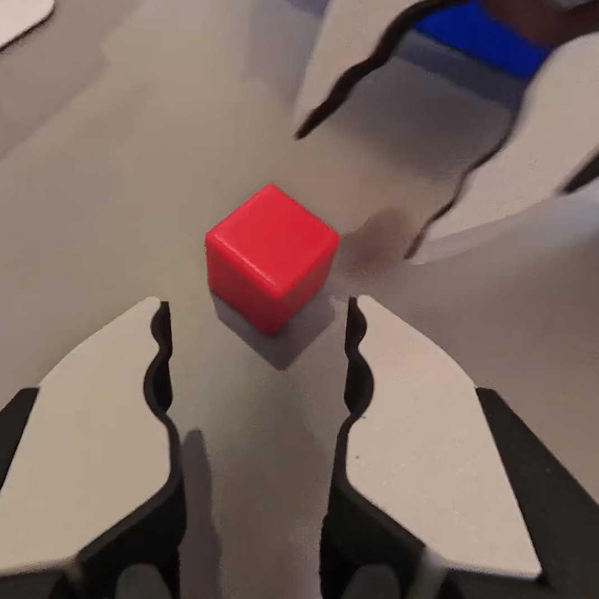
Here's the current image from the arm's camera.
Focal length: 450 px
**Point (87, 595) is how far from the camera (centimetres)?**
About 5.8 cm

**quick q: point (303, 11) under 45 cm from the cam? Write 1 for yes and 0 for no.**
1

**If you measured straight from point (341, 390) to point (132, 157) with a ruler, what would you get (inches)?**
About 6.7 in

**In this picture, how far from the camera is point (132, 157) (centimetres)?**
About 24.9 cm

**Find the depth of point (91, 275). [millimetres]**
About 210 mm

